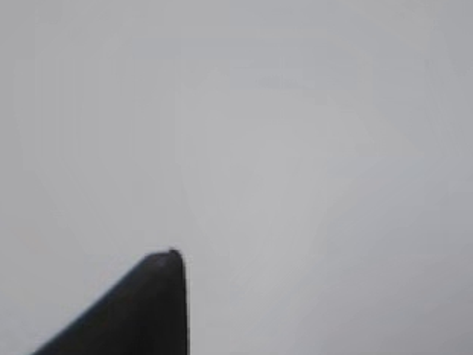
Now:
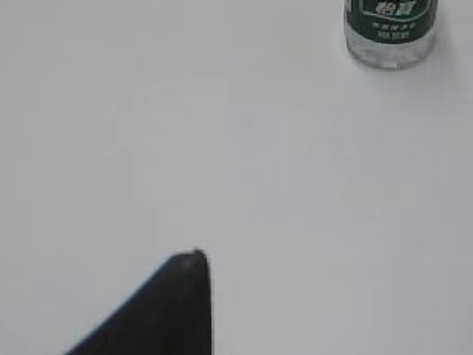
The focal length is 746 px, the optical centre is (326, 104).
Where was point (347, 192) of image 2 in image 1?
[344, 60]
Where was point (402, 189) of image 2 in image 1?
[401, 54]
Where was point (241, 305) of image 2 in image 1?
[240, 184]
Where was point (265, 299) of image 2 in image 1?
[264, 177]
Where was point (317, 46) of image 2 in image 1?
out of view
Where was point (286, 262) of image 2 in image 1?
[284, 138]
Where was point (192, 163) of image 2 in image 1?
[178, 33]
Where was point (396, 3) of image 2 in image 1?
out of view
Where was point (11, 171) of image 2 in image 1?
out of view
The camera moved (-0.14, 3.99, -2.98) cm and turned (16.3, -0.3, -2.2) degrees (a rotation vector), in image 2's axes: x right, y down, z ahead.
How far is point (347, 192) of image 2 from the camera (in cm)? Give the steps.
Match in image 1: (344, 60)
Lens distortion: small
With the camera's turn undone = (344, 60) rotated by (-16.3, 0.3, 2.2) degrees = (346, 276)
Parallax in y = 276 - 192 = 84 px
Pixels from centre = 276 - 104 = 172 px
Depth = (focal length × move down - pixels from centre × move ahead) / parallax = (746 × 3.99 - 172 × (-2.98)) / 84 = (2976.54 - (-512.56)) / 84 = 3489.1 / 84 = 41.5 cm
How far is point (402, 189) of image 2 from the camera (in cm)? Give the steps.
Match in image 1: (401, 54)
Lens distortion: small
With the camera's turn undone = (401, 54) rotated by (-16.3, 0.3, 2.2) degrees = (404, 272)
Parallax in y = 272 - 189 = 83 px
Pixels from centre = 272 - 104 = 168 px
Depth = (focal length × move down - pixels from centre × move ahead) / parallax = (746 × 3.99 - 168 × (-2.98)) / 83 = (2976.54 - (-500.64)) / 83 = 3477.18 / 83 = 41.9 cm
